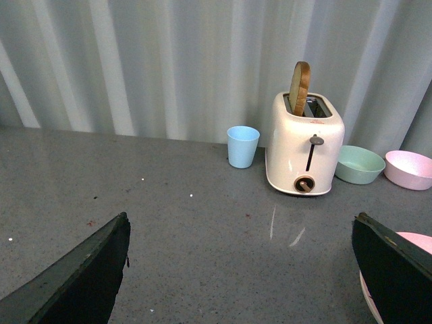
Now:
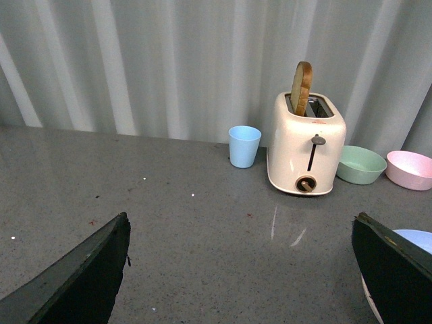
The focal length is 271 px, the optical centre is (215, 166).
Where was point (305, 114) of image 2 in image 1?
[303, 114]
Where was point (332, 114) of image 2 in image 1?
[330, 114]
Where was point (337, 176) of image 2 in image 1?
[335, 176]
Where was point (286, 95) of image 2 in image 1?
[284, 95]
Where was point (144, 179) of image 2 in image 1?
[142, 179]
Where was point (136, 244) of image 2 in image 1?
[134, 245]
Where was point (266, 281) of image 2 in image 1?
[265, 282]
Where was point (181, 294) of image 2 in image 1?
[179, 295]
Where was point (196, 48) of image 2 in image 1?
[194, 48]
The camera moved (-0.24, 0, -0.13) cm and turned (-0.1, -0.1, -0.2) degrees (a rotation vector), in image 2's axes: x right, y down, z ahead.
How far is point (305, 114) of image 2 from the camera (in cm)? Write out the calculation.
In image 1: (303, 114)
Lens distortion: small
Corrected for the turn = (303, 114) rotated by (0.1, 0.1, 0.2) degrees = (304, 114)
Disparity in x = 304 - 305 = -1 px, too small to triangulate
Estimated depth ≈ 54.9 cm
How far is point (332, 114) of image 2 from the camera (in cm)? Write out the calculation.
In image 1: (330, 114)
Lens distortion: small
Corrected for the turn = (330, 114) rotated by (0.1, 0.1, 0.2) degrees = (331, 114)
Disparity in x = 331 - 332 = -1 px, too small to triangulate
Estimated depth ≈ 53.0 cm
